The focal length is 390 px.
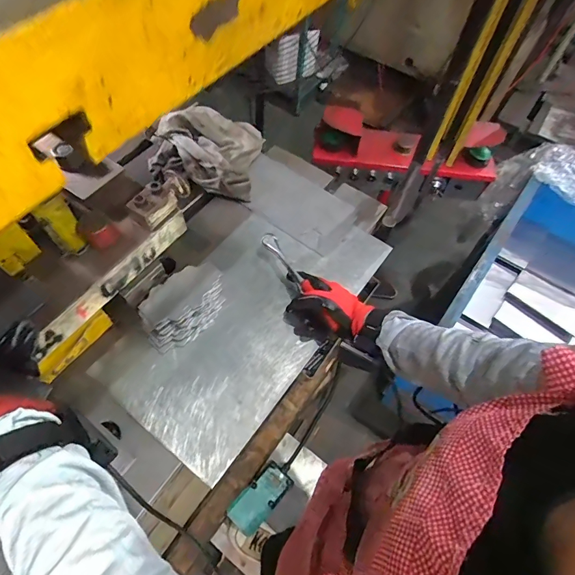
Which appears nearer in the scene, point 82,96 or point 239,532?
point 82,96

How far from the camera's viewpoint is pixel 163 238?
59.3 cm

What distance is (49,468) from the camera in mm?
302

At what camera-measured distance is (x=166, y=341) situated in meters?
0.61

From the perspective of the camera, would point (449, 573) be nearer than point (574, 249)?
Yes

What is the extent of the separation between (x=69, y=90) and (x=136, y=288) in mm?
396

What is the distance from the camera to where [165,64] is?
0.889ft

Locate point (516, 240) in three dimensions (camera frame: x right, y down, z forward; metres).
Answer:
(0.896, -0.182, 1.523)

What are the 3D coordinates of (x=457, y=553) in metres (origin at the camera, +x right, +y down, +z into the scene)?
(0.091, 0.142, 0.208)

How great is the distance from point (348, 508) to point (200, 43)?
0.50 meters

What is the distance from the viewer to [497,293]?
4.883 feet

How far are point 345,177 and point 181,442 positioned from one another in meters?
1.02

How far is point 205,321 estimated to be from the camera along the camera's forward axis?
2.101ft

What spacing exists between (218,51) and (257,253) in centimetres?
41.7

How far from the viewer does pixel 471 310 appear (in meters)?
1.46

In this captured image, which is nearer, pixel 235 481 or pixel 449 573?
pixel 449 573

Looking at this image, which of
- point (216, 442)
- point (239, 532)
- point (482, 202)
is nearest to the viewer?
point (216, 442)

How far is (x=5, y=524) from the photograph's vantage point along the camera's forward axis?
0.28 meters

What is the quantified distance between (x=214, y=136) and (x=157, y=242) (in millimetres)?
346

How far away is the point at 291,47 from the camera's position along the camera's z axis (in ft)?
6.72

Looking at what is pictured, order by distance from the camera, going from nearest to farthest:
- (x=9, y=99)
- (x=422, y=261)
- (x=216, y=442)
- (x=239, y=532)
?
1. (x=9, y=99)
2. (x=216, y=442)
3. (x=239, y=532)
4. (x=422, y=261)

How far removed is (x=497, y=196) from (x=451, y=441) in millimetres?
1411

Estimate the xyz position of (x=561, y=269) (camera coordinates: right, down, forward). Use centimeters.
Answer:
(106.0, -6.9, 150.3)
